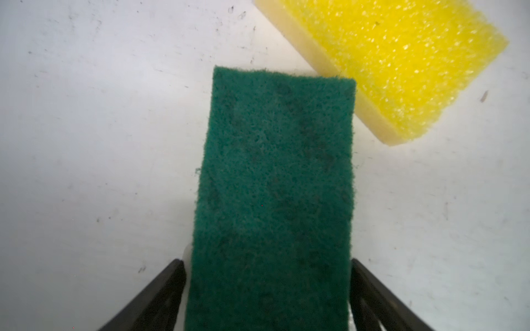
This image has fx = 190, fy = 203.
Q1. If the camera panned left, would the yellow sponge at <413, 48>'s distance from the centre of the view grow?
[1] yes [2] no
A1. 1

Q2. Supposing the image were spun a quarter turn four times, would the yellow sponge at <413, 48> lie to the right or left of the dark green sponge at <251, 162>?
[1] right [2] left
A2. 1

